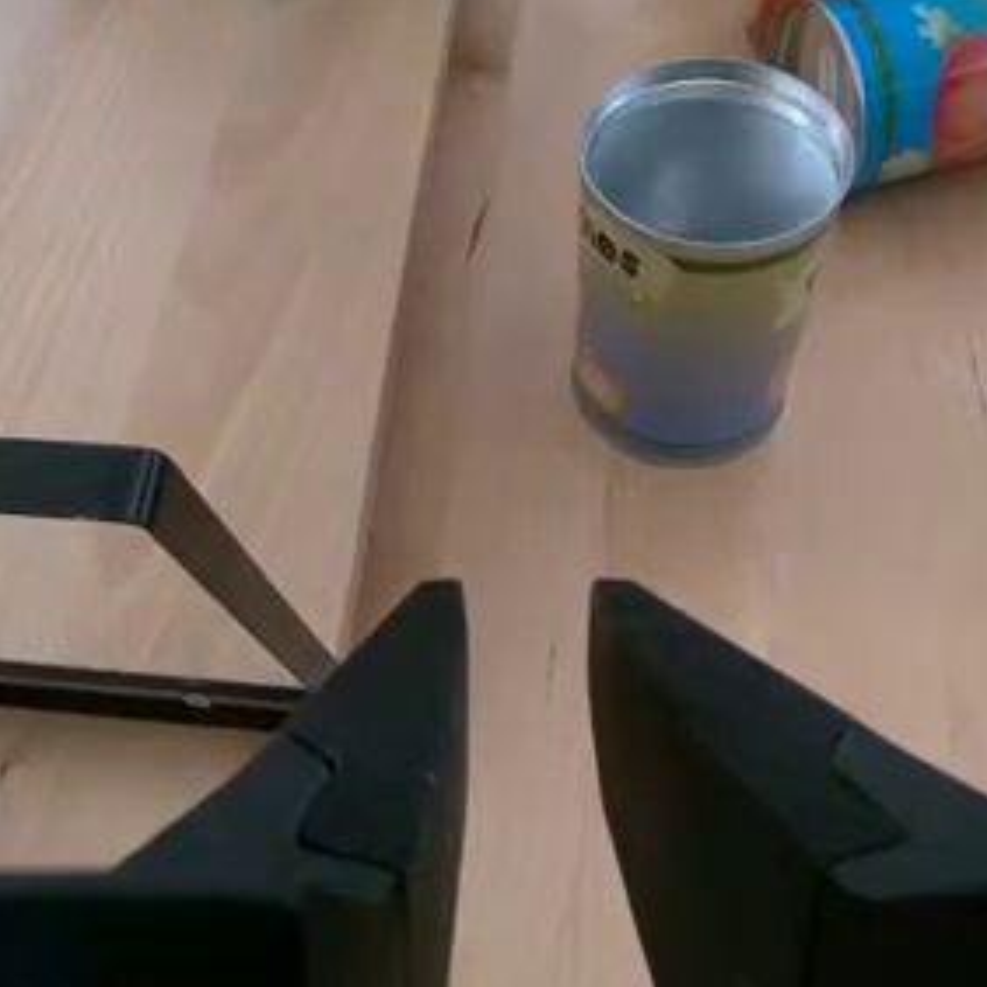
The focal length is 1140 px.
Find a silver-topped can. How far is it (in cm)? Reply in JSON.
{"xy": [708, 246], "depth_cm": 26.7}
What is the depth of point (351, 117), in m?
0.378
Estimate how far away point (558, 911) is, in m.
0.282
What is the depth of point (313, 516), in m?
0.297
